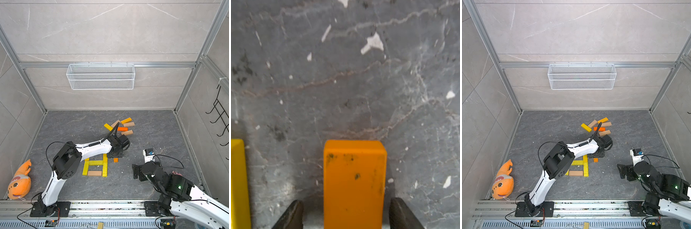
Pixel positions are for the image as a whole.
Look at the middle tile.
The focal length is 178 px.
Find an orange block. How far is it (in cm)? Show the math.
Location: (354, 170)
Edge pixels: (323, 209), (383, 209)
Size in the image = 383 - 323 = 60 px
Real size ≈ 2.7 cm
Distance = focal length * real size / size in the image = 178 * 2.7 / 60 = 8.0 cm
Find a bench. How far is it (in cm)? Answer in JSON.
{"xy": [451, 98], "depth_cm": 8.9}
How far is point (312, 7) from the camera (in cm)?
8.1
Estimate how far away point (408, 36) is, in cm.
8.4
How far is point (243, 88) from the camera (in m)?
0.086
